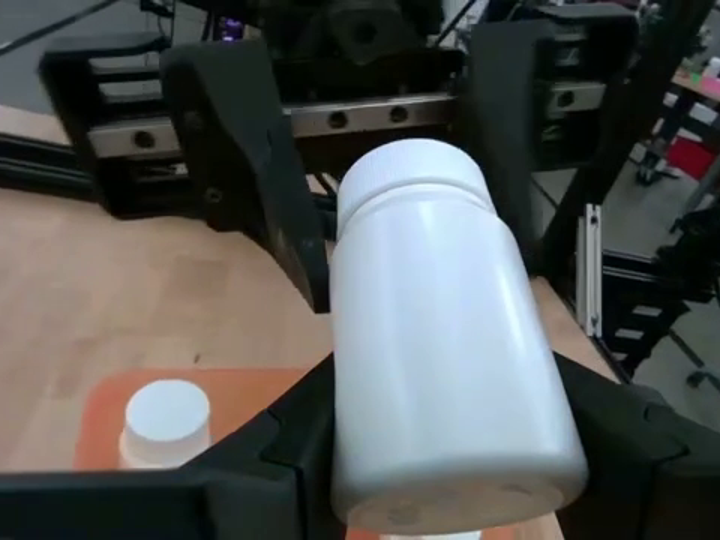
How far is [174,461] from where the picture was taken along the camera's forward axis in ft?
0.717

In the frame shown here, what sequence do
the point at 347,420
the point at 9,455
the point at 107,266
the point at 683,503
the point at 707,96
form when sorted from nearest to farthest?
the point at 683,503, the point at 347,420, the point at 9,455, the point at 107,266, the point at 707,96

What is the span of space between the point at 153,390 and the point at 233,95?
6.10 inches

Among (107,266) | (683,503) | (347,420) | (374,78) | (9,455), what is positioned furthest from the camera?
(107,266)

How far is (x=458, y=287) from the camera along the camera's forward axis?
79mm

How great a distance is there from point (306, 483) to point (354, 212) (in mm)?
55

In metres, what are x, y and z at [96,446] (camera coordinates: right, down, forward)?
(-0.125, 0.084, 0.237)

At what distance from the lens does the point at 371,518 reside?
7.5cm

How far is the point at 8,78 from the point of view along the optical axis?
2.619m

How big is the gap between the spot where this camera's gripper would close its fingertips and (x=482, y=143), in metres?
0.063

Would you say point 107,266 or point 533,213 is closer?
point 533,213

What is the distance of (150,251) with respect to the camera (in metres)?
0.434

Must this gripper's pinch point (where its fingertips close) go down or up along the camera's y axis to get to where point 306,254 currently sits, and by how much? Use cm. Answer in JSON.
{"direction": "up", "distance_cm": 2.4}

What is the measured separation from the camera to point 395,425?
68 millimetres

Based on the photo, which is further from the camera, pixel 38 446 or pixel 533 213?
pixel 38 446

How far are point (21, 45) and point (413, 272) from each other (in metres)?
3.802

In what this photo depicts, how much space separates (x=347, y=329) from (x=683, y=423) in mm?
52

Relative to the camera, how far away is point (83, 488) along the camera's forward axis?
0.036 m

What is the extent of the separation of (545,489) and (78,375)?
32.0 centimetres

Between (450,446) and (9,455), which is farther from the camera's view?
(9,455)

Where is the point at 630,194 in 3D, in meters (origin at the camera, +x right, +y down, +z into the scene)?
(2.071, -0.581, 3.577)

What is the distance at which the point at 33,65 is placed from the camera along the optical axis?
2.834 meters

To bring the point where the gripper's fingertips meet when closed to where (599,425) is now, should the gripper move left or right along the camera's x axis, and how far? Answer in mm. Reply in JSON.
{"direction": "right", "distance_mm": 18}

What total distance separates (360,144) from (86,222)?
1.186ft

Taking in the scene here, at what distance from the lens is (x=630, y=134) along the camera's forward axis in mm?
493

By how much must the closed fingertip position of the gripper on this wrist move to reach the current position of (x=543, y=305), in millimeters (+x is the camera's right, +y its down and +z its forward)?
(190, 19, 426)

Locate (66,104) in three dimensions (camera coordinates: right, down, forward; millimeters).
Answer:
(-83, -47, 143)
